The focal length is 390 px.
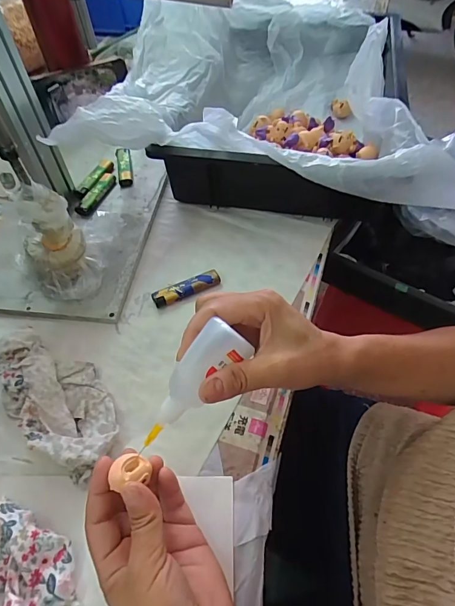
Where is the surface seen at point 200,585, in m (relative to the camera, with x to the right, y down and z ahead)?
(-0.018, 0.185, 0.256)

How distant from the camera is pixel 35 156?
1.484 feet

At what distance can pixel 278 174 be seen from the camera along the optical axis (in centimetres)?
45.6

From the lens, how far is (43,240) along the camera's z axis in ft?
1.390

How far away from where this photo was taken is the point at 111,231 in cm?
48.3

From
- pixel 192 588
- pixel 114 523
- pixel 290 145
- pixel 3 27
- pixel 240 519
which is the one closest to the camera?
pixel 192 588

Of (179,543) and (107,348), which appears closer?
(179,543)

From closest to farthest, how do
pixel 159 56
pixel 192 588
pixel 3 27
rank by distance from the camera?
1. pixel 192 588
2. pixel 3 27
3. pixel 159 56

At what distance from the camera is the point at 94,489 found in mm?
277

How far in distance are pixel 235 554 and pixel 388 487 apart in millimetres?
138

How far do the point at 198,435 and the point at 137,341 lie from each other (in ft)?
0.402

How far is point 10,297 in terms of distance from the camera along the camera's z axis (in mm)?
447

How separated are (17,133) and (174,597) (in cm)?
44.7

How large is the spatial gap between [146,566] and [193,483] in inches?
3.64

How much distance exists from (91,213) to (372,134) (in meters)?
0.380

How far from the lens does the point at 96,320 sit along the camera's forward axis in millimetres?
431

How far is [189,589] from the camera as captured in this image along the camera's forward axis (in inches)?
9.49

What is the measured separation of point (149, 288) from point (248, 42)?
51.7 centimetres

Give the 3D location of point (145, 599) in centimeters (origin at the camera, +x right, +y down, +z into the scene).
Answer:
(-4.9, 17.6, 23.1)

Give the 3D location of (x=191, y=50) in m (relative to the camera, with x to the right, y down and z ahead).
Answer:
(-0.054, -0.374, 0.580)

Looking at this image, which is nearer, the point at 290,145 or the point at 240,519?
the point at 240,519

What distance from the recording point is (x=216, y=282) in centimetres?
45.5
